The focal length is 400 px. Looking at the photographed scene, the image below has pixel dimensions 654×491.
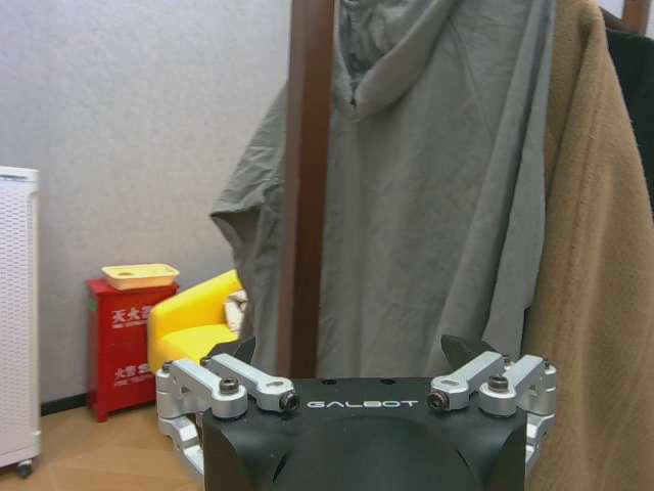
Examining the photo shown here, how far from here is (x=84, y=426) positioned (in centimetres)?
164.8

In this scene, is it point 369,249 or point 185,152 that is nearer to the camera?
point 369,249

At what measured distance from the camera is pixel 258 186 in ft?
1.808

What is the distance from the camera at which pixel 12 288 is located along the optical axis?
125.4cm

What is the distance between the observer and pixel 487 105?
0.336 m

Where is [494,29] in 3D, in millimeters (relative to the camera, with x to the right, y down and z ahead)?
(136, -183, 331)

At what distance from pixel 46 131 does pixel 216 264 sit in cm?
95.3

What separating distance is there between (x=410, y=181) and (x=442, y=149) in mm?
41

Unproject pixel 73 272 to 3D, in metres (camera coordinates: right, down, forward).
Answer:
(-1.097, 0.095, 1.708)

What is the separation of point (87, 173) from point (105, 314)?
60.8 centimetres

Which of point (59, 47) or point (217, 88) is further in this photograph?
point (217, 88)

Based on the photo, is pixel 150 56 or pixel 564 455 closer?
pixel 564 455

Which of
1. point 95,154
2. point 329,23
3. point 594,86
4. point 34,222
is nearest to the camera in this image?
point 594,86

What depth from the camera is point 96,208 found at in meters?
1.746

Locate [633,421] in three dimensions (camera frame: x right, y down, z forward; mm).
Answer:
(232, 131, 305)

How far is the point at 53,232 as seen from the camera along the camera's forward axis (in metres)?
1.642

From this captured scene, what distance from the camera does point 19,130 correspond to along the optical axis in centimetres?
154.0

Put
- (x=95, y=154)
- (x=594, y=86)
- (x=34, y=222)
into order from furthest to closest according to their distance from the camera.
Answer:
(x=95, y=154) > (x=34, y=222) > (x=594, y=86)

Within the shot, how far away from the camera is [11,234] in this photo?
123.5 centimetres

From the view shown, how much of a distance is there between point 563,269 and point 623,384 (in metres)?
0.107

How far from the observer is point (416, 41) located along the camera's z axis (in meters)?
0.354

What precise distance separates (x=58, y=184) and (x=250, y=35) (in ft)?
4.069

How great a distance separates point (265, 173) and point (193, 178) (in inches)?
63.71
